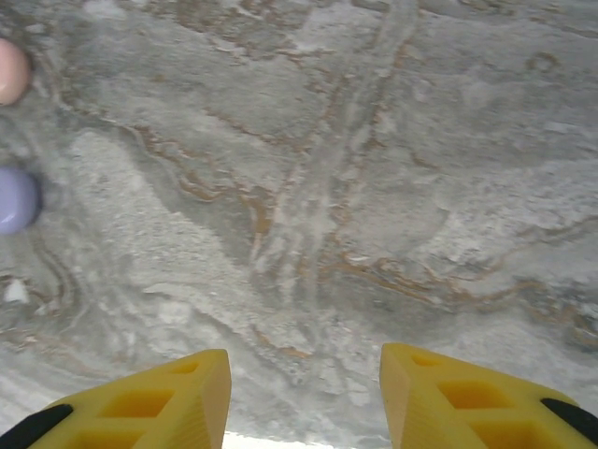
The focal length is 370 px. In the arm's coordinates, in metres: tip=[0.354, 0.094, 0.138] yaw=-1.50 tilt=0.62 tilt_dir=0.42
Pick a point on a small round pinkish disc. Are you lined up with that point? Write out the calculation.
Small round pinkish disc: at (15, 70)
Where the gripper would land if lowered straight down: (354, 310)
Offset right in the picture ≈ -0.242 m
Offset up in the picture ≈ 0.171 m
Picture right, in the arm's axes = (cos(yaw), sin(yaw)) = (cos(-1.50), sin(-1.50)) = (0.071, -0.997)
Picture up, in the arm's axes = (-sin(yaw), cos(yaw)) = (0.997, 0.071)
Move = offset right × picture right + offset up × picture up = -0.242 × (0.071, -0.997) + 0.171 × (0.997, 0.071) = (0.153, 0.253) m
New position = tip + move = (0.354, 0.094) + (0.153, 0.253) = (0.507, 0.347) m
Distance to move = √(0.153² + 0.253²) = 0.296 m
Lined up (within 0.02 m)? 0.296 ≥ 0.02, so no
